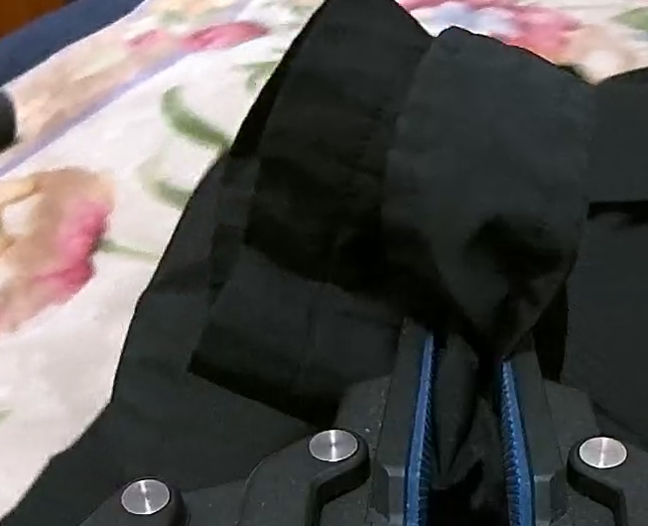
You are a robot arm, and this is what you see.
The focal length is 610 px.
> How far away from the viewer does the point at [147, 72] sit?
0.531 m.
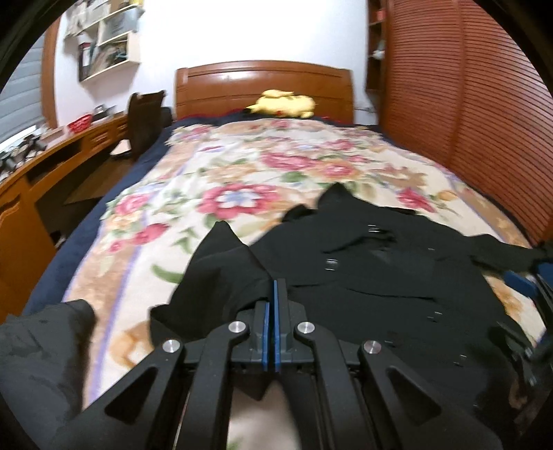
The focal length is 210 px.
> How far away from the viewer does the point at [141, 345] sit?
0.215 m.
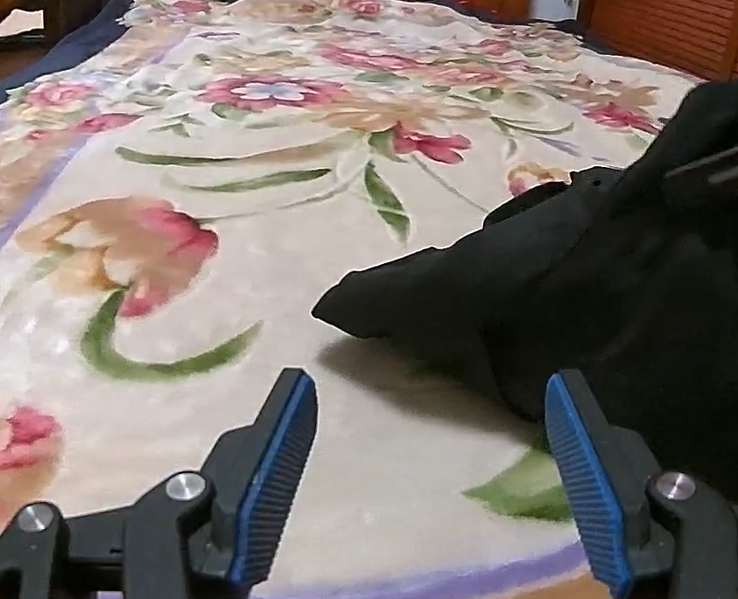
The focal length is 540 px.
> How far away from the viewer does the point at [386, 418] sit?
0.241 m.
